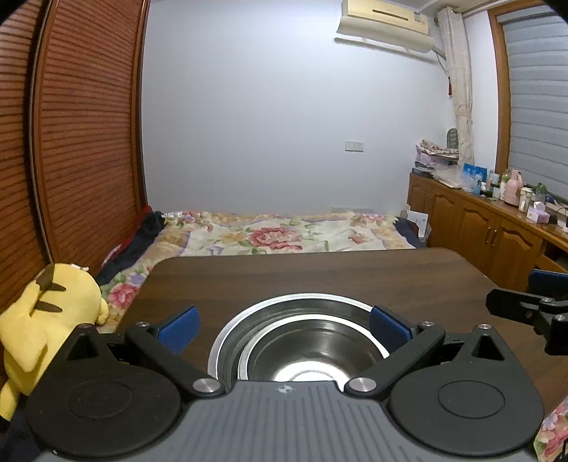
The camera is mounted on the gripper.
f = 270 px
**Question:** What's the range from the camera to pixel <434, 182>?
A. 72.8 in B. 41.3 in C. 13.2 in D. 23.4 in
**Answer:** A. 72.8 in

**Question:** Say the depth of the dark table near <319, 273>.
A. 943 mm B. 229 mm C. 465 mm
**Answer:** C. 465 mm

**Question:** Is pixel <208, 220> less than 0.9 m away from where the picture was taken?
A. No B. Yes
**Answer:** A. No

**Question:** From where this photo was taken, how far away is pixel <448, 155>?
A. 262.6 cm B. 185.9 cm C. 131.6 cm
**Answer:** B. 185.9 cm

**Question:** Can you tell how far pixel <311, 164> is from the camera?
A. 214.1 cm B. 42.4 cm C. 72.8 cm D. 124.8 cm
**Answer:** A. 214.1 cm

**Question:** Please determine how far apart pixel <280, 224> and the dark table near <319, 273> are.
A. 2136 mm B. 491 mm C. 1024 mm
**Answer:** C. 1024 mm

